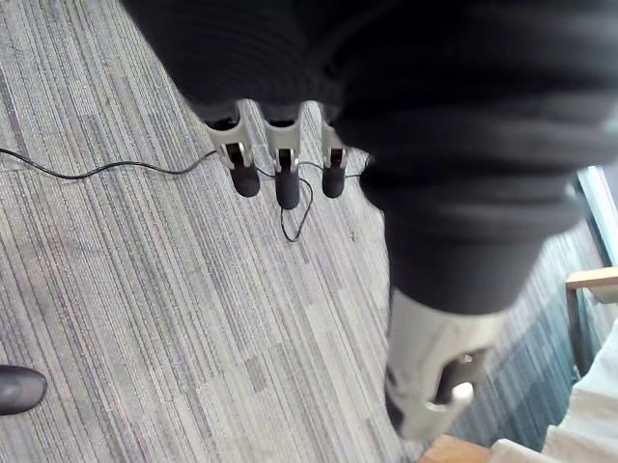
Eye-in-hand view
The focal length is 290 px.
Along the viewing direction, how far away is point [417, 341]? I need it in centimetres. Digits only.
7.8

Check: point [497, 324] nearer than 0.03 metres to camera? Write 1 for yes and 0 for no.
0

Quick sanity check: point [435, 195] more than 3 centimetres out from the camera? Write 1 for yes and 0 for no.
1

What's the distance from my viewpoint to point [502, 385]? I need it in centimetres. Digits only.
103.0

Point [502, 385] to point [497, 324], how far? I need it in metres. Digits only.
1.229

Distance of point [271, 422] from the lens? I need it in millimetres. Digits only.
645

